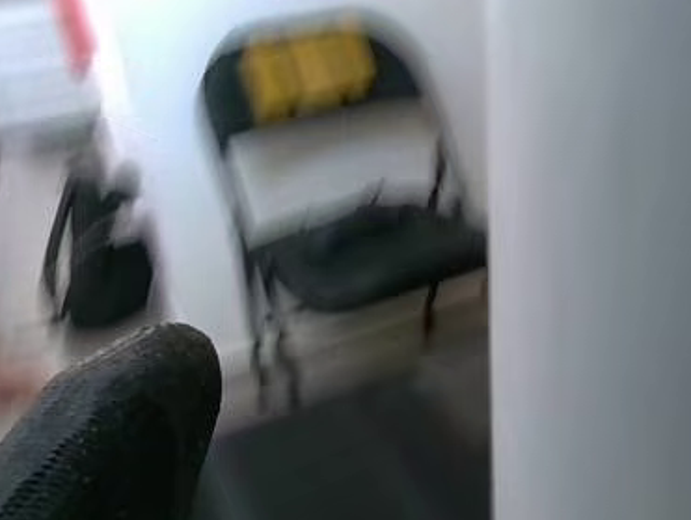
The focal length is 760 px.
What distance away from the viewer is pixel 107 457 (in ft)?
0.23

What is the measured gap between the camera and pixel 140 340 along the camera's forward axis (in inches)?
3.64

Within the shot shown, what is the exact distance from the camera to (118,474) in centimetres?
7.2

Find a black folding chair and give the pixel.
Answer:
[343,228]

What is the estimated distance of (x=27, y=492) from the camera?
2.55 inches

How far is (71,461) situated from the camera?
69mm

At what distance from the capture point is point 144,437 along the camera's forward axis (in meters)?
0.08

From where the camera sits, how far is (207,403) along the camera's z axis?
9.1cm
